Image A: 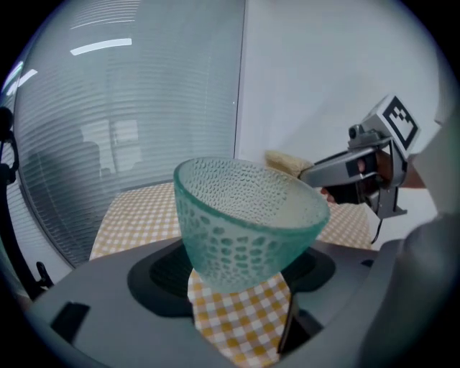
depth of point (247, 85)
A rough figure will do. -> 43 cm
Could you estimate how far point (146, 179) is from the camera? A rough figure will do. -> 37 cm
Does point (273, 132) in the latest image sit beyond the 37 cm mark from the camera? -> yes
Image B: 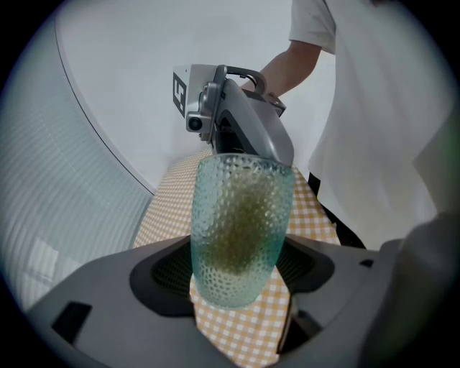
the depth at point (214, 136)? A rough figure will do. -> 13 cm
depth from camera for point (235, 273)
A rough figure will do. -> 7 cm
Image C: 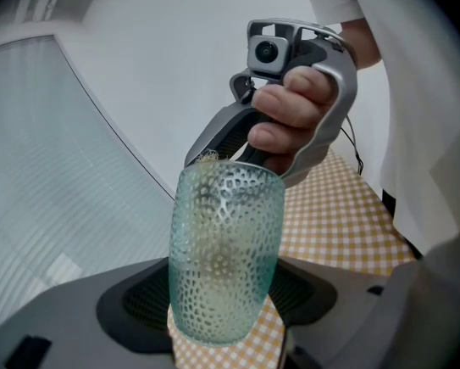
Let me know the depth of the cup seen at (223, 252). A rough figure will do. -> 7 cm
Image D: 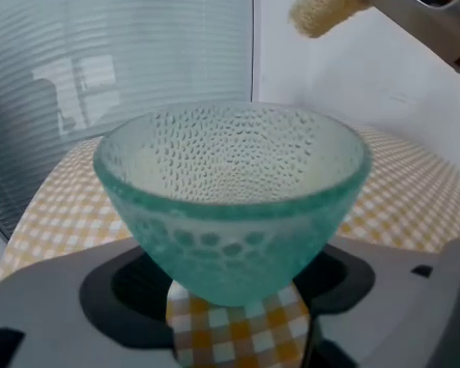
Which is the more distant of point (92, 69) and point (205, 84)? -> point (205, 84)
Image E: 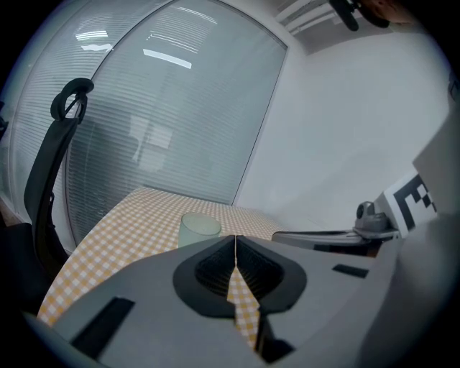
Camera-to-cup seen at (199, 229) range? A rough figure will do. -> 20 cm
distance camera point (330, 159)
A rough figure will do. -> 41 cm
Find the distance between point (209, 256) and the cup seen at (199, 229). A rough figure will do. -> 15 cm
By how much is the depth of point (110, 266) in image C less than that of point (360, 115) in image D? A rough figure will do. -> 15 cm
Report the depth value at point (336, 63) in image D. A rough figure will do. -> 37 cm
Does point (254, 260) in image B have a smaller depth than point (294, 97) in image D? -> yes
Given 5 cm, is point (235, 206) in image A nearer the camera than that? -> no
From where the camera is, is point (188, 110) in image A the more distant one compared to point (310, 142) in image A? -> no
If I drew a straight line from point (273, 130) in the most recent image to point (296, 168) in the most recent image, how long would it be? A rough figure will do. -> 31 cm
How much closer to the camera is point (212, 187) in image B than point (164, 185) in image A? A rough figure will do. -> 30 cm
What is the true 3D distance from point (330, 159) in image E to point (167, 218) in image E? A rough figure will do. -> 73 cm
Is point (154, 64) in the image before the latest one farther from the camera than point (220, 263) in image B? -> yes
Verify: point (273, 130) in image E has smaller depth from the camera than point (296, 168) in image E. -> no
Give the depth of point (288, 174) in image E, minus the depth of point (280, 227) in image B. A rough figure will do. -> 55 cm
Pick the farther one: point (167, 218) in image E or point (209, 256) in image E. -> point (167, 218) in image E
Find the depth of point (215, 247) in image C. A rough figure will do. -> 7 cm
